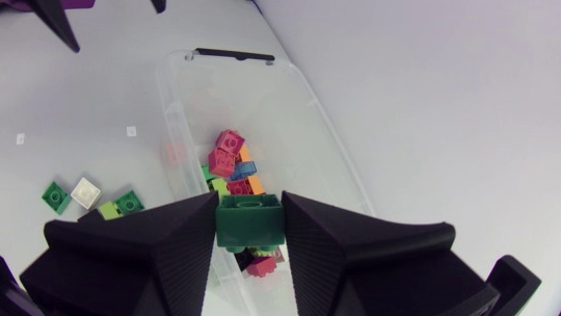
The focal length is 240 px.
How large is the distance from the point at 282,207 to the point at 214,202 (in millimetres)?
29

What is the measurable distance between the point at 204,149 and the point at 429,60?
1.565 feet

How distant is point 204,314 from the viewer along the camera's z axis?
0.849ft

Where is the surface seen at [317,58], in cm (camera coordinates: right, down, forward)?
(10.8, -27.3, 61.3)

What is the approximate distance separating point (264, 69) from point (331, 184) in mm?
167

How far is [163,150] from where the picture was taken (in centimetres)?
31.1

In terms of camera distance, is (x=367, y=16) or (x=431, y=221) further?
(x=367, y=16)

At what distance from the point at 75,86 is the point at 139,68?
0.440ft

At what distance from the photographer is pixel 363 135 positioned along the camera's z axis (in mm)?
548

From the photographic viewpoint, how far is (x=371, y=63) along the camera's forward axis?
0.498 metres

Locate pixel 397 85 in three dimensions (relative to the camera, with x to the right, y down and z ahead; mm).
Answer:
(263, -152, 461)

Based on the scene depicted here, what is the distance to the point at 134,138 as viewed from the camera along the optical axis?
31.2cm

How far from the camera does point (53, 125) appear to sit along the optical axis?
231 millimetres

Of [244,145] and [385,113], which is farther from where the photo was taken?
[385,113]

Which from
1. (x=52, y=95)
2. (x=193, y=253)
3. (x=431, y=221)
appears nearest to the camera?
(x=193, y=253)

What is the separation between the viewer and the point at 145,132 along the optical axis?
32.8cm

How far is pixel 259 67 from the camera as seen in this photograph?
280mm

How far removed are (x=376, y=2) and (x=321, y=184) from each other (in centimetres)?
46.4

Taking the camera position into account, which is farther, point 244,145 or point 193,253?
point 244,145

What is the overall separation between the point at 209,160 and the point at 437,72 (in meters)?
0.466

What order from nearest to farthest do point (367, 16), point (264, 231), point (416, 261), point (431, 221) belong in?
point (416, 261) < point (264, 231) < point (431, 221) < point (367, 16)

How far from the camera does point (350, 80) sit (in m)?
0.550

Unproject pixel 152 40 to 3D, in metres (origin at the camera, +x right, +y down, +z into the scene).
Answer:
(-0.275, -0.254, 0.412)
